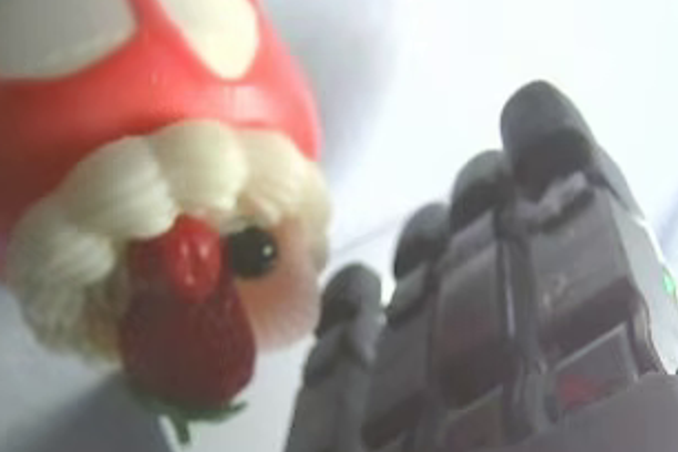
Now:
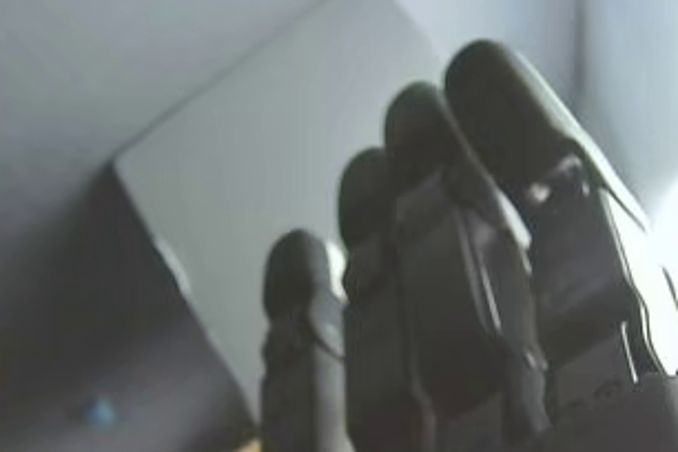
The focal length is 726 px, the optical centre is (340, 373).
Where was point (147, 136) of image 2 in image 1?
hidden
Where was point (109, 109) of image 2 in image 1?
hidden
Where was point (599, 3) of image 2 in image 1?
out of view
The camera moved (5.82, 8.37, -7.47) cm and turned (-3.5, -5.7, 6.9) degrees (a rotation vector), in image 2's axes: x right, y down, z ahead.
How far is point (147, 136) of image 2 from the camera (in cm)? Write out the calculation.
Match in image 1: hidden, so can't triangulate
Depth ~ 32.8 cm
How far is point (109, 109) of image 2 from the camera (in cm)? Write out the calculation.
Match in image 1: hidden, so can't triangulate
Depth ~ 30.8 cm
